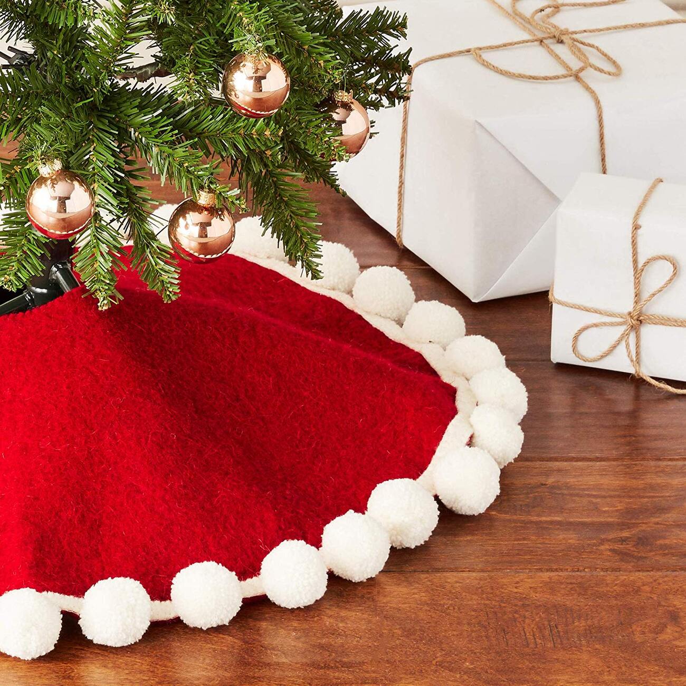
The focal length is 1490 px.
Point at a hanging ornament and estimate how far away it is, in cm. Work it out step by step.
Location: (59, 201)
Edge pixels: (49, 161), (68, 237)
Apparent span = √((68 − 49)² + (237 − 161)²) = 78 px
Physical span ≈ 5.8 cm
Depth = focal length × physical span / apparent span = 1490 × 5.8 / 78 = 110.8 cm
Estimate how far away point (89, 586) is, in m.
1.22
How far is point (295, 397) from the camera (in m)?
1.39
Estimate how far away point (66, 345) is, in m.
1.31
